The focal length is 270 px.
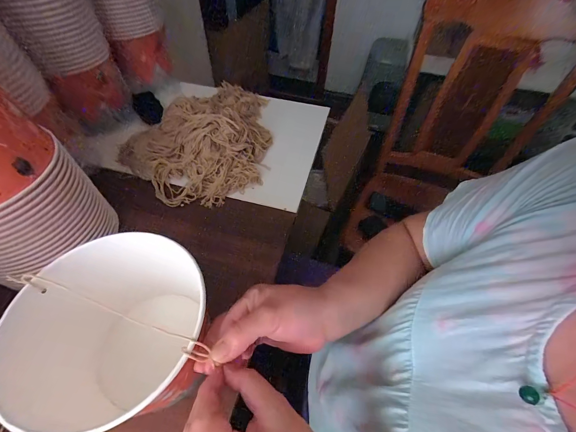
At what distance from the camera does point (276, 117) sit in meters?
0.763

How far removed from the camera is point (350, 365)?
35.2 cm

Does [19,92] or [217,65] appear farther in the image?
[217,65]

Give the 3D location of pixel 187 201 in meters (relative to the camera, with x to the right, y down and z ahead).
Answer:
(-0.174, -0.025, 0.466)

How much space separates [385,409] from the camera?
0.818 ft

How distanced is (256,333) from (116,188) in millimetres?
416

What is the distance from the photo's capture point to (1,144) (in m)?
0.255

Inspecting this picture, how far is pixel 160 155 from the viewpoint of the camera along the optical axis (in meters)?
0.494

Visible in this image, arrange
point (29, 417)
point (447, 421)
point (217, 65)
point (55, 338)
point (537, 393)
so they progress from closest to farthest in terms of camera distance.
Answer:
point (537, 393)
point (447, 421)
point (29, 417)
point (55, 338)
point (217, 65)

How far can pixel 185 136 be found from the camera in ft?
1.621

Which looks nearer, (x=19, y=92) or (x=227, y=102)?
(x=19, y=92)

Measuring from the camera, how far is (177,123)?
50.1cm

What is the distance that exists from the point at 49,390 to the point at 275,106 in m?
0.681

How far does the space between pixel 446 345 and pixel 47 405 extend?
349mm

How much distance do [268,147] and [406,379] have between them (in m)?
0.450

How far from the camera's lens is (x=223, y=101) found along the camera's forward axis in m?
0.583

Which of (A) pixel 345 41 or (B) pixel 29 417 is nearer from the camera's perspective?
(B) pixel 29 417

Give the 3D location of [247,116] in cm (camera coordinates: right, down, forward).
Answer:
(-9.2, -22.6, 60.7)

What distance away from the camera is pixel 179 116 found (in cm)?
50.1

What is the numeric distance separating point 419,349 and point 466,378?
0.041 meters

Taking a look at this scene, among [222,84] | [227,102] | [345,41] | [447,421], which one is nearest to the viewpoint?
[447,421]

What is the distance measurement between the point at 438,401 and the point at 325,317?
4.13 inches

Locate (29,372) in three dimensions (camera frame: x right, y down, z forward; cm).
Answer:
(-22.7, 13.7, 23.6)
